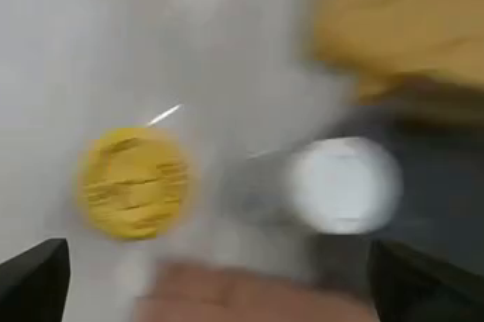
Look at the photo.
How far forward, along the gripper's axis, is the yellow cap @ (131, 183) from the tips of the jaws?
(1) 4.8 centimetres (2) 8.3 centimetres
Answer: 2
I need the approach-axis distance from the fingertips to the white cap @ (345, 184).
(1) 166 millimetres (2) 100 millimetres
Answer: 2
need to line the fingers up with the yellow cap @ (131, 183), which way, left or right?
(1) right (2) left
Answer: 2
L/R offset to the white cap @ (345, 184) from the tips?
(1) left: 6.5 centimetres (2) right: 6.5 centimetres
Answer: 2
